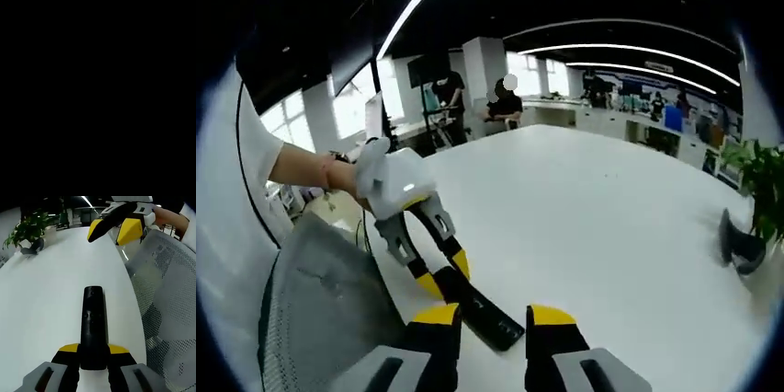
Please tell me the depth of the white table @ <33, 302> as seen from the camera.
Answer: 17.0 centimetres.
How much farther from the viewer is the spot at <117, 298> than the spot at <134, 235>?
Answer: 9.0 centimetres.
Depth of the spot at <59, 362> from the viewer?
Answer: 5.5 centimetres.
